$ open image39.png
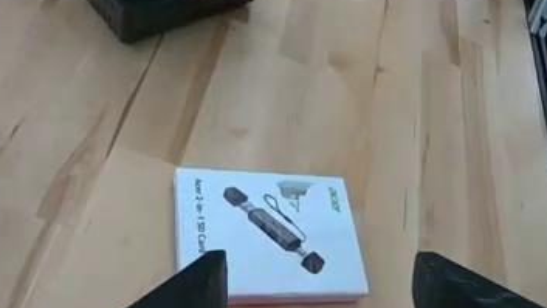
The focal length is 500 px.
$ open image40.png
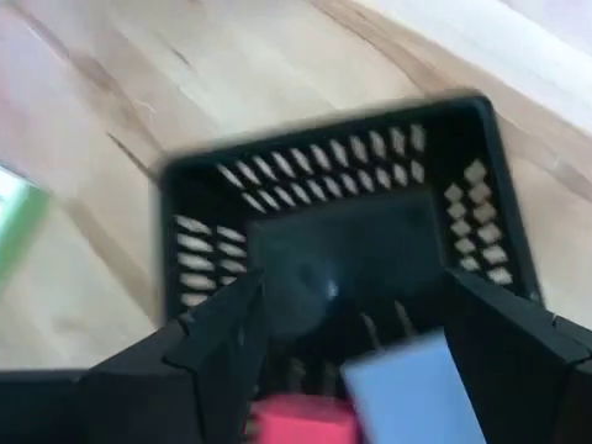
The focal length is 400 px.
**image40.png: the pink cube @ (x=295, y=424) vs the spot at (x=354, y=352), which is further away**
the spot at (x=354, y=352)

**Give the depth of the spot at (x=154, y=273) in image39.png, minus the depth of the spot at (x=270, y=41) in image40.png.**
0.080 meters

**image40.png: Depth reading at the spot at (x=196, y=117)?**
0.205 meters

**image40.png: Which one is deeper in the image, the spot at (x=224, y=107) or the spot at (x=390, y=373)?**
the spot at (x=224, y=107)

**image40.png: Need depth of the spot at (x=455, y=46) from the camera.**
0.179 meters

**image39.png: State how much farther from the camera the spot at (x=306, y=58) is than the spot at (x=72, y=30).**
0.067 meters

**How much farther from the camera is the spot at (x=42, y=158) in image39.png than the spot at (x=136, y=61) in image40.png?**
0.079 meters

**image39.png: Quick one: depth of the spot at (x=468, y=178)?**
0.411 meters

